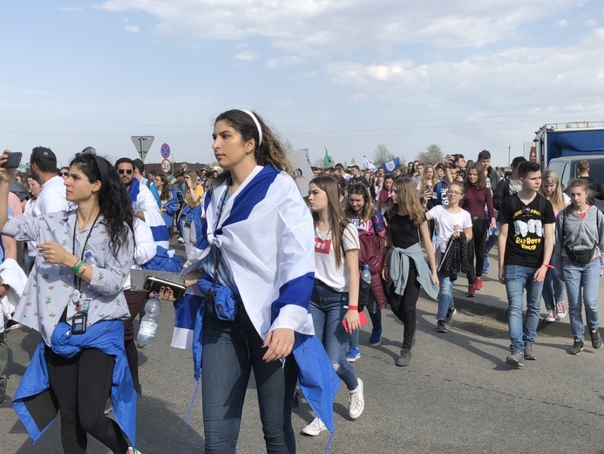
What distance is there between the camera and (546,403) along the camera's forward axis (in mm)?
5184

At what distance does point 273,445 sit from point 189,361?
351 cm

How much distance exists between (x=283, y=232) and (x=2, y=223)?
5.79 ft

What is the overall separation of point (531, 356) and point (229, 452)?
4.30 metres

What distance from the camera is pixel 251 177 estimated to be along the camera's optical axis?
9.87ft

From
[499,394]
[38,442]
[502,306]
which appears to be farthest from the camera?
[502,306]

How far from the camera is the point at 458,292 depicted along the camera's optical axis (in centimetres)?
971

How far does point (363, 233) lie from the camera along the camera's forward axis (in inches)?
235

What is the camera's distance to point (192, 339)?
317 centimetres

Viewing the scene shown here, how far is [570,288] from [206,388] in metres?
4.87

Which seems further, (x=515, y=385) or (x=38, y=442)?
(x=515, y=385)

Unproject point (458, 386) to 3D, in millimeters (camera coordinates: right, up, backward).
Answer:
(1336, -1355, -5664)

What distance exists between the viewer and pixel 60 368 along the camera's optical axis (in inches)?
134

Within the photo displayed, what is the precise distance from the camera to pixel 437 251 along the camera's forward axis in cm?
798

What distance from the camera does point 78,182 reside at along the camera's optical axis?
354cm

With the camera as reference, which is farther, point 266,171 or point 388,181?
point 388,181

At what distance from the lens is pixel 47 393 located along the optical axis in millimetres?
3451

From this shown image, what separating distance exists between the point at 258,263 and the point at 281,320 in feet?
0.93

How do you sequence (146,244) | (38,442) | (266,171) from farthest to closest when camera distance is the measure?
(38,442) > (146,244) > (266,171)

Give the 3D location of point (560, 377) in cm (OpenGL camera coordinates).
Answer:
(229, -133, -588)

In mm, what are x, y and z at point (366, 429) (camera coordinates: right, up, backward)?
(457, -1429, -4711)

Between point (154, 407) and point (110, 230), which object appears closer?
point (110, 230)

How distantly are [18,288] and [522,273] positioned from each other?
4342mm
